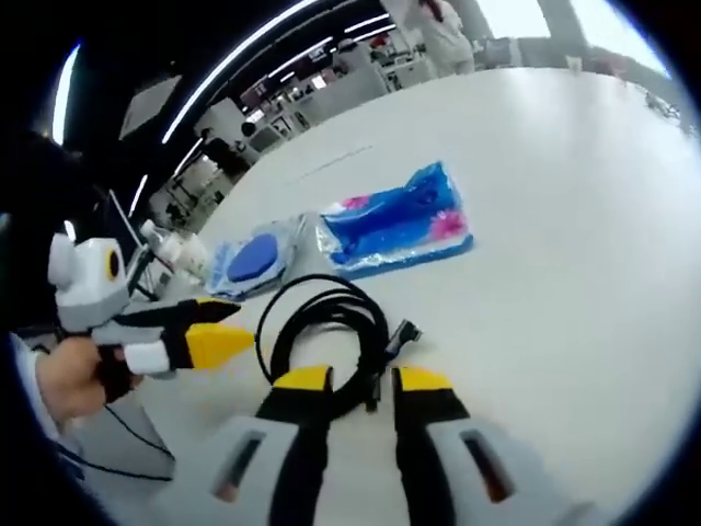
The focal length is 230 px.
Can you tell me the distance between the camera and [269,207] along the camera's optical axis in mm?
435

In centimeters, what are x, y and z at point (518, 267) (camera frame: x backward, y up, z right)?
(-13.7, -0.1, 11.3)

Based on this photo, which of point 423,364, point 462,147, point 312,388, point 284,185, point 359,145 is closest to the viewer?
point 312,388

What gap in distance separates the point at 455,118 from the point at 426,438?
452mm

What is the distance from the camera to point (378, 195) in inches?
10.15

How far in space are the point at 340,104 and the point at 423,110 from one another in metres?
0.92

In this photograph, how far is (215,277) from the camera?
33.0cm

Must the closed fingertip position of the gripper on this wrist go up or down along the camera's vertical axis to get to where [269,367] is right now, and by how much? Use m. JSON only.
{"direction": "down", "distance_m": 0.031}

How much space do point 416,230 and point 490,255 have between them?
0.225 ft

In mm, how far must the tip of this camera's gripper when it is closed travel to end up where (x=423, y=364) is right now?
29

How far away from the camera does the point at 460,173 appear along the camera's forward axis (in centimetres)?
22.7

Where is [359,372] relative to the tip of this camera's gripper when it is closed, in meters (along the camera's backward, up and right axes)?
(-0.008, -0.012, -0.012)

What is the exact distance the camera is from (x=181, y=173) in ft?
12.46

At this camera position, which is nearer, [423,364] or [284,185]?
[423,364]

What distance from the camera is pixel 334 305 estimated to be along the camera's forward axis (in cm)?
18.2

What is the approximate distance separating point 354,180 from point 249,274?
20.4 centimetres

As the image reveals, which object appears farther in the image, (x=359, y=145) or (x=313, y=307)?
(x=359, y=145)

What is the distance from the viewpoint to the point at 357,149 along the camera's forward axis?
0.41 metres

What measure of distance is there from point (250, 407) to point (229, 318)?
0.14 m

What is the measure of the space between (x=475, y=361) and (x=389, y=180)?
0.24 meters

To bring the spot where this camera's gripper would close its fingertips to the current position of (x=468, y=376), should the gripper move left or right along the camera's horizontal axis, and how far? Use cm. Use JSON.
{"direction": "right", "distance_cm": 5.2}

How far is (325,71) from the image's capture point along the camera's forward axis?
2298 mm

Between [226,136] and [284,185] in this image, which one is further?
[226,136]

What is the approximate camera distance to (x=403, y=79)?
2.12 metres

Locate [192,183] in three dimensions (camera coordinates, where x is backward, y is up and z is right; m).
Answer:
(-3.996, 1.925, -3.889)

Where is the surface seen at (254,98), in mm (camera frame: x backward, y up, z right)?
(-2570, 2627, -1648)

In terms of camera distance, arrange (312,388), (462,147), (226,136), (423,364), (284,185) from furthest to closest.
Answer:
(226,136) → (284,185) → (462,147) → (423,364) → (312,388)
